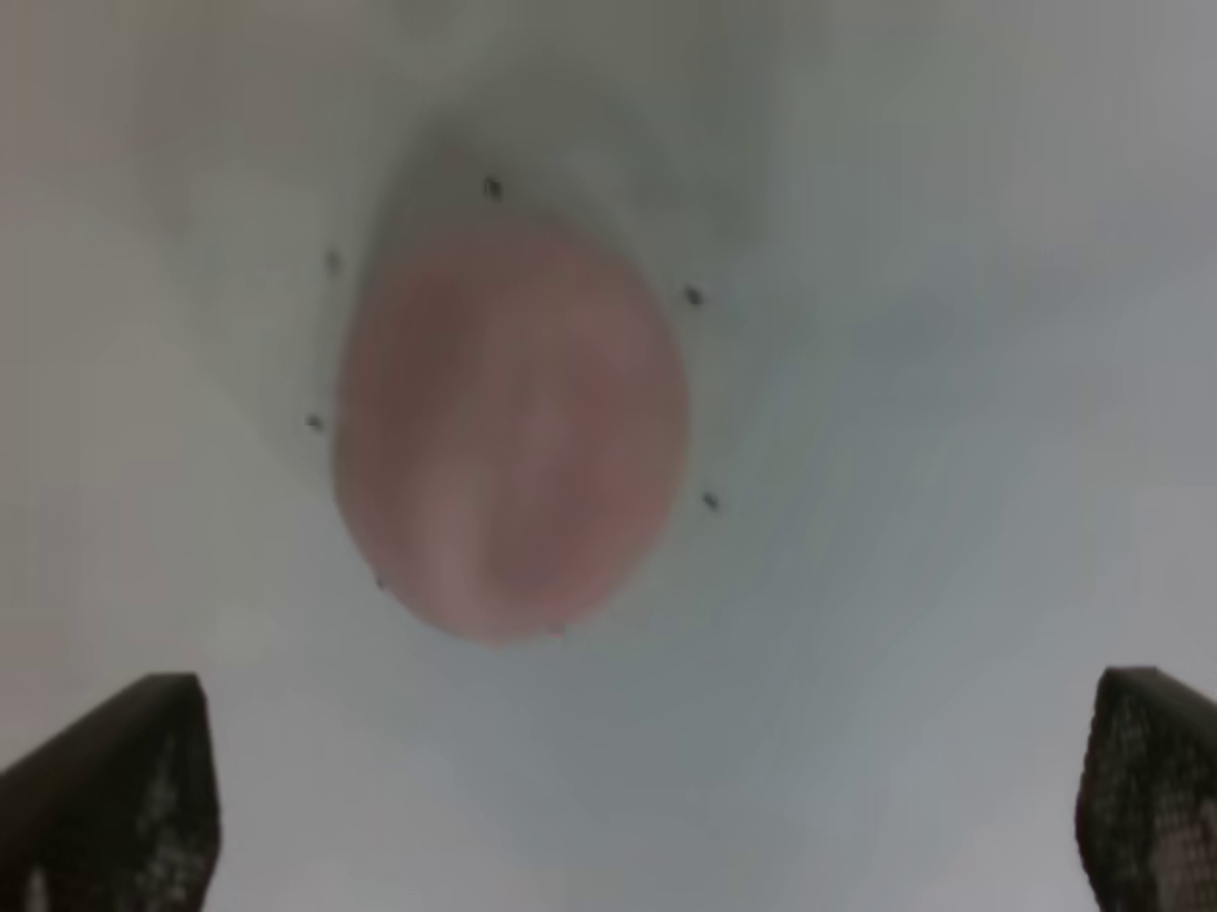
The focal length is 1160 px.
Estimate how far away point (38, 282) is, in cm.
21.8
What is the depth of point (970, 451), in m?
0.219
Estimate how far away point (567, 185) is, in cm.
21.4
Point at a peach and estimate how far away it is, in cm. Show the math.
Position in the image: (510, 424)
Opposite edges: (443, 628), (570, 224)
Apparent size = √((570 − 443)² + (628 − 224)²) = 423 px
Physical size ≈ 8.1 cm
Depth = focal length × physical size ÷ apparent size = 1160 × 8.1 ÷ 423 = 22.2 cm
